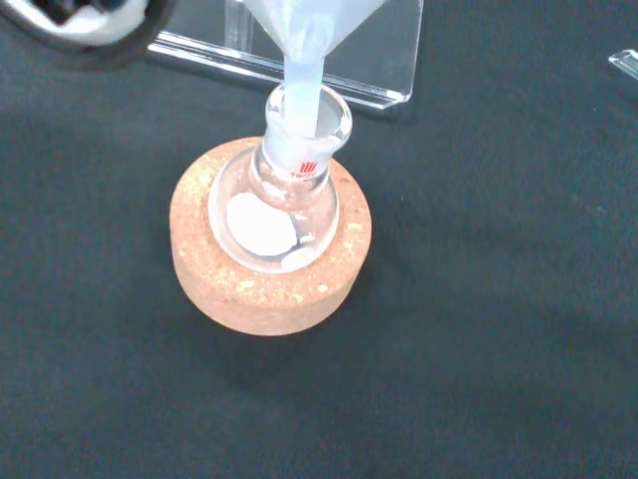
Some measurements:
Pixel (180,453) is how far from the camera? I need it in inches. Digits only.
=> 8.5
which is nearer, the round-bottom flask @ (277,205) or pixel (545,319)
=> round-bottom flask @ (277,205)
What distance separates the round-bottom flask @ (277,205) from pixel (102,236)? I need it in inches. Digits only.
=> 3.4
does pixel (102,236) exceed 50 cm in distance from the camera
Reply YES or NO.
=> NO.
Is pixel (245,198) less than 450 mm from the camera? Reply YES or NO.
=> YES.
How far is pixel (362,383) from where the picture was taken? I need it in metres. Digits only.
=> 0.239
